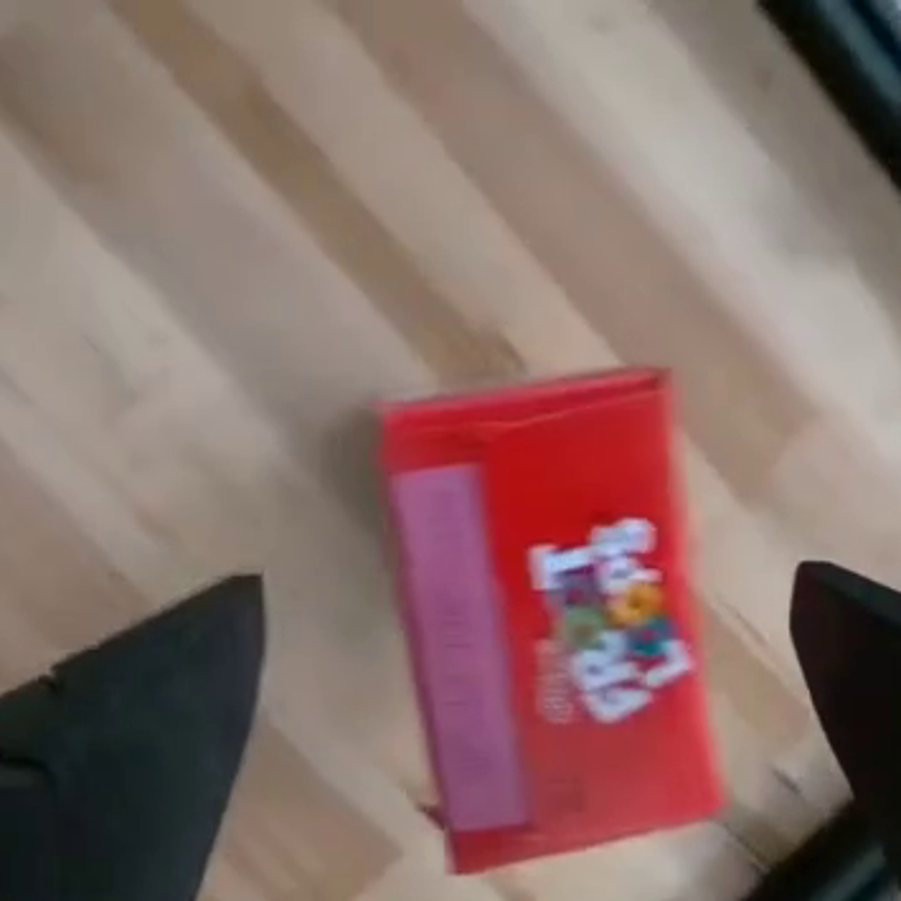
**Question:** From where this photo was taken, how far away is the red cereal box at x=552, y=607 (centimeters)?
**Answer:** Approximately 11.9 cm

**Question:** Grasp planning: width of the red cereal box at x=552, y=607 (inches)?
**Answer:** Approximately 1.7 in

